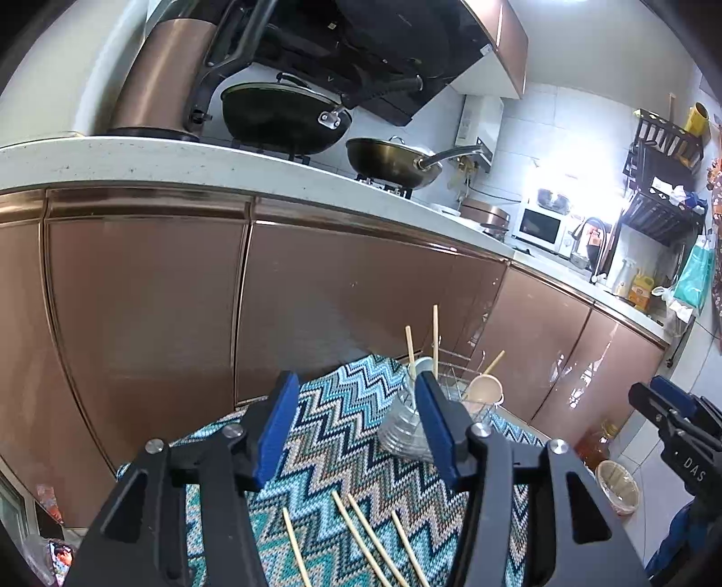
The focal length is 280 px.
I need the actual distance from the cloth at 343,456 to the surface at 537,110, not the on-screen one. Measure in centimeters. It's about 219.1 centimeters.
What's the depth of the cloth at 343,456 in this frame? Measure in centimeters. It's about 33.5 centimeters away.
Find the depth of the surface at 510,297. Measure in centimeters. The depth is 112.7 centimeters.
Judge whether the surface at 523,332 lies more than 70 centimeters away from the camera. Yes.
